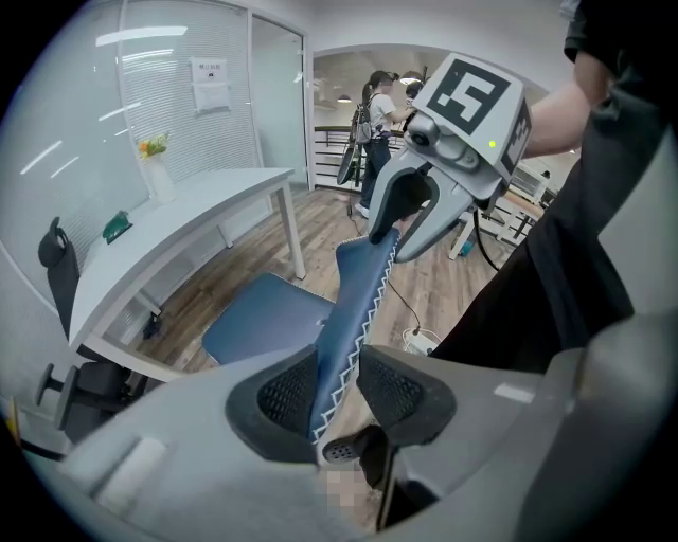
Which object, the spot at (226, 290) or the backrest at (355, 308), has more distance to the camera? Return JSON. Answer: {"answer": "spot at (226, 290)"}
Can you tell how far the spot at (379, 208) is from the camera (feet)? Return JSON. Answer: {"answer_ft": 0.6}
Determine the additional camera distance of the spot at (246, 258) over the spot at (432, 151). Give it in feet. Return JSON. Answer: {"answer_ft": 4.0}
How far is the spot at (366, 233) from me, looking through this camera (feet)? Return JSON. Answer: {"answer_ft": 5.4}
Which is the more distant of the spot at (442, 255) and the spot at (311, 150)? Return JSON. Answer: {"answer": "spot at (311, 150)"}
